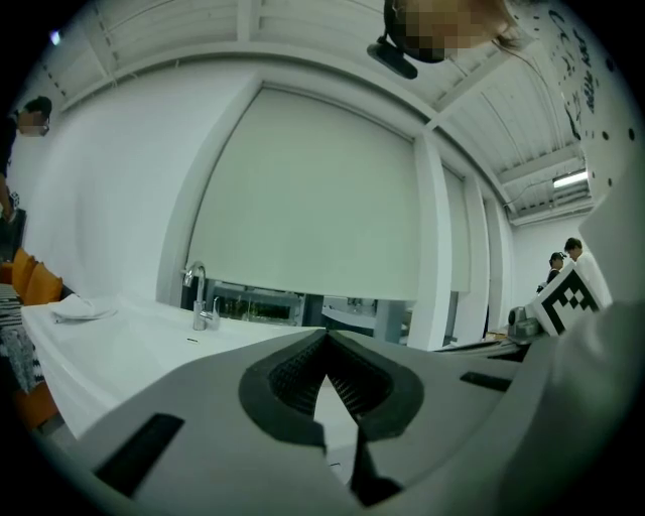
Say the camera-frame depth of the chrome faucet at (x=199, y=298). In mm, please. 452 mm
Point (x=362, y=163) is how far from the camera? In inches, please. 39.4 in
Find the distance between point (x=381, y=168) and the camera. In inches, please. 41.4 in
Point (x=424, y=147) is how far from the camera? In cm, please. 112.5 cm
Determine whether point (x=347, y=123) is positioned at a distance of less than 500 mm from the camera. no
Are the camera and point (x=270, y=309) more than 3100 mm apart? no
